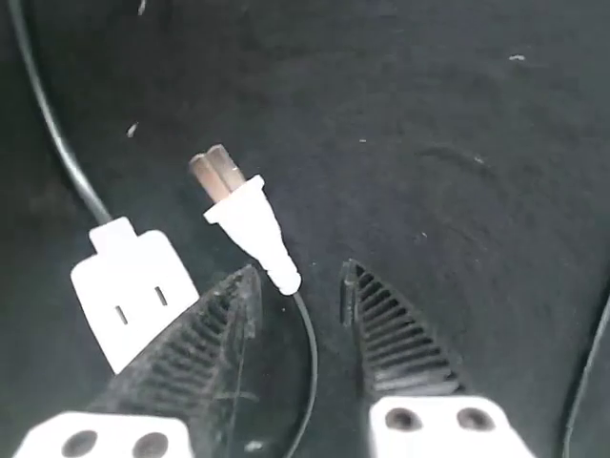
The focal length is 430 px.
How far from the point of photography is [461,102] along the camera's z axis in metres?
0.168

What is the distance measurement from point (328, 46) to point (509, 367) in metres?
0.149

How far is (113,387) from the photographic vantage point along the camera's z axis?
8.3 centimetres

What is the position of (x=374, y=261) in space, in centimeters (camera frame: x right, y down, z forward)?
(2.8, 1.5, 16.3)

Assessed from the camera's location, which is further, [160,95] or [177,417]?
[160,95]

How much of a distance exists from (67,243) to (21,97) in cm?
4.5

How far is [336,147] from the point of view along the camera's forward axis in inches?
6.13

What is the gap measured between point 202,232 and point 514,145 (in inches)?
5.05

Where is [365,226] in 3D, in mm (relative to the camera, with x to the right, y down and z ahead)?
(24, 1, 161)

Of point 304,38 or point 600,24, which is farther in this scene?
point 600,24

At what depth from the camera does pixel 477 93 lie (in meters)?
0.170

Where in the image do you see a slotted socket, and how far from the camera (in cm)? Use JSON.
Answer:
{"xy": [129, 287], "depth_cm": 13.5}

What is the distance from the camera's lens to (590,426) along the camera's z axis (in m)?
0.198

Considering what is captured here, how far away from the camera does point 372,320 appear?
4.09 inches

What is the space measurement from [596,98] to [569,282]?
8.0cm

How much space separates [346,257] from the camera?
159 millimetres

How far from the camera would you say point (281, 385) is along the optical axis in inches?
6.11

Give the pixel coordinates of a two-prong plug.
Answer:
[243,215]

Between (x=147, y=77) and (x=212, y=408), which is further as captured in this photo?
(x=147, y=77)
